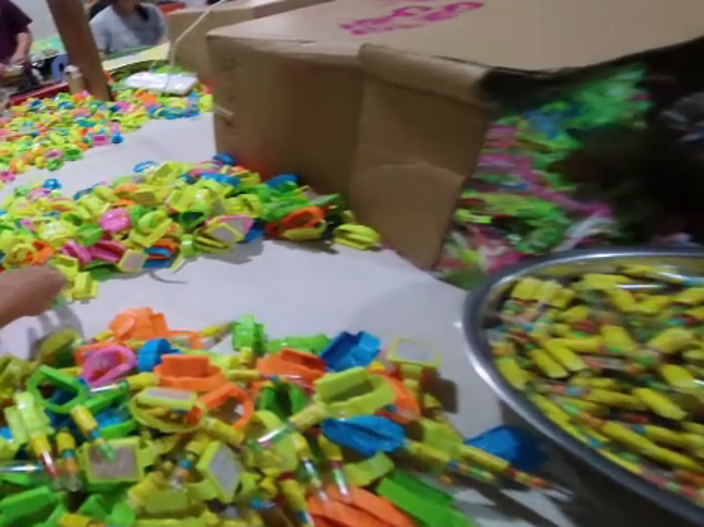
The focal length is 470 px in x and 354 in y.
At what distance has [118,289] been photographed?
645mm

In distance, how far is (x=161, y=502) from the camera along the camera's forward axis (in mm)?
358

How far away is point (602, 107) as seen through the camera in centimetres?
92.2

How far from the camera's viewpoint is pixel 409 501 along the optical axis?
1.401ft

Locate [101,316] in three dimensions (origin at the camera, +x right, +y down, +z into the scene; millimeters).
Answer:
(-307, 109, 598)

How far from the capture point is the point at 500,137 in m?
0.780

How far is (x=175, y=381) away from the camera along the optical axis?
399 millimetres

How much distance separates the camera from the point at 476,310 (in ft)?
1.781

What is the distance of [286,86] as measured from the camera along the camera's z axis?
68.5cm

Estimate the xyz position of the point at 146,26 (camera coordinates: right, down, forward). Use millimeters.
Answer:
(-856, -1556, 2068)

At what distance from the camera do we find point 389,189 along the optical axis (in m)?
0.700

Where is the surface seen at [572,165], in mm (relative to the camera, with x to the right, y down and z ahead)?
(244, -169, 799)
